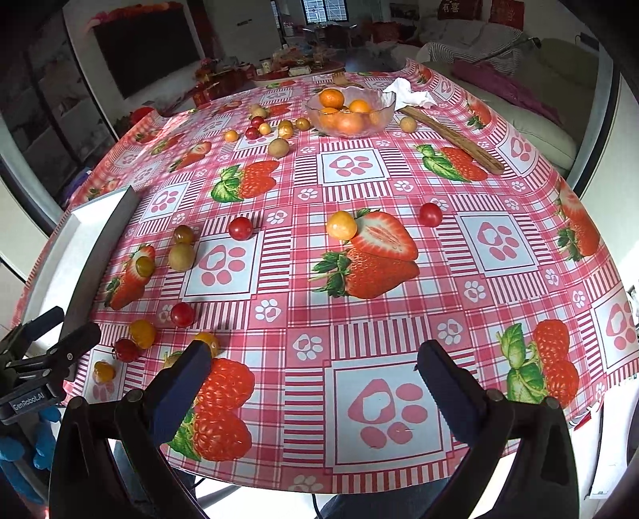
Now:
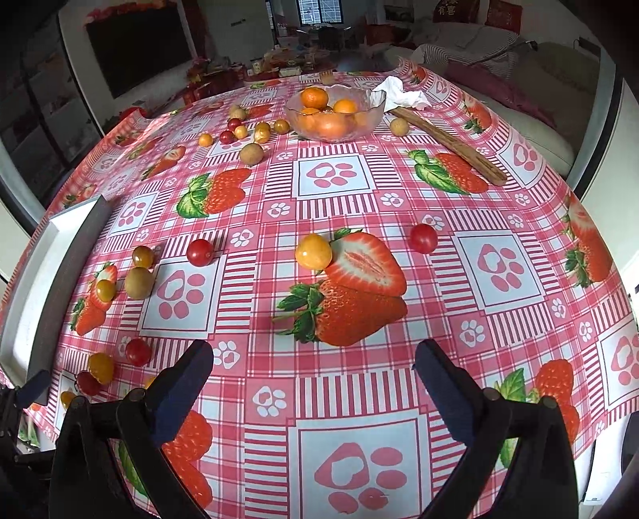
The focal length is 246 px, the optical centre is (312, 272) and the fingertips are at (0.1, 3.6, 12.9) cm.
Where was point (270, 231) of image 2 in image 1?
[302, 211]
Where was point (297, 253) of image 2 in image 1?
[327, 227]
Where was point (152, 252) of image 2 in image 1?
[192, 231]
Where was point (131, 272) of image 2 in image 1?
[174, 247]
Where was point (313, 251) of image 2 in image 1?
[341, 224]
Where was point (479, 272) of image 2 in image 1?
[478, 244]
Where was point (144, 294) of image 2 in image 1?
[187, 266]
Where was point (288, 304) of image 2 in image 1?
[321, 268]
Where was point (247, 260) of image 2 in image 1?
[283, 234]
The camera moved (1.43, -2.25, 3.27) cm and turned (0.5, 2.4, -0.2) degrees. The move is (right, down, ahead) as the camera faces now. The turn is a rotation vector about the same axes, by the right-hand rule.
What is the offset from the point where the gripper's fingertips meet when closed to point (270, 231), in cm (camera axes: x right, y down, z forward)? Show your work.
In image 1: (302, 211)
Lens distortion: small
With the camera's turn undone = (302, 211) rotated by (-0.5, -2.4, 0.2) degrees = (292, 213)
Shift in x = 292 - 270 = 22 px
Pixels from centre = 292 - 312 = -20 px
Depth = (focal length · move right - pixels from centre · move ahead) / shift = (246 · 1.43 - (-20) · 3.27) / 22 = (351.78 - (-65.4)) / 22 = 417.18 / 22 = 19.0 cm
Right of the camera = (x - centre x) · depth / focal length = (270 - 312) · 19.0 / 246 = -3.2 cm
Down from the camera = (y - centre y) · depth / focal length = (231 - 272) · 19.0 / 246 = -3.2 cm
Offset = (right, down, depth) - fingertips = (-3.2, -3.2, 19.0) - (0.1, 3.6, 12.9) = (-3.3, -6.8, 6.1) cm
Is that point where the fingertips would close? no
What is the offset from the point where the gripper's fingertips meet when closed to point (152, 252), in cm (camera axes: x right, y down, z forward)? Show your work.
In image 1: (192, 231)
Lens distortion: too large to triangulate
Depth by eye ≈ 18.7 cm
Right of the camera ≈ -14.4 cm
Down from the camera ≈ -1.8 cm
Offset = (right, down, depth) - fingertips = (-14.4, -1.8, 18.7) - (0.1, 3.6, 12.9) = (-14.5, -5.4, 5.8) cm
Is that point where the fingertips would close? no
